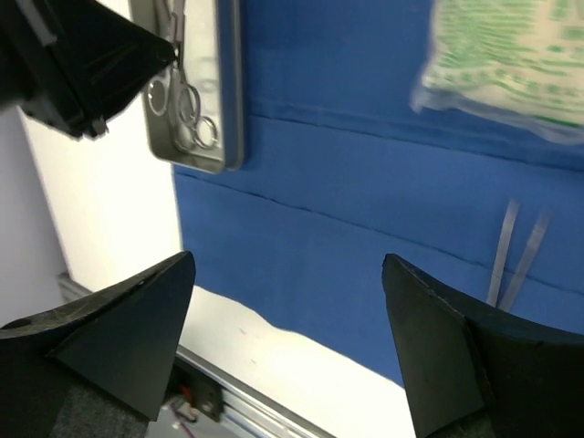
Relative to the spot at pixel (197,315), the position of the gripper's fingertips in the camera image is higher.
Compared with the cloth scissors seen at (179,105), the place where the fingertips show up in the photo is lower.
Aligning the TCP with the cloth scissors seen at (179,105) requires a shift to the left.
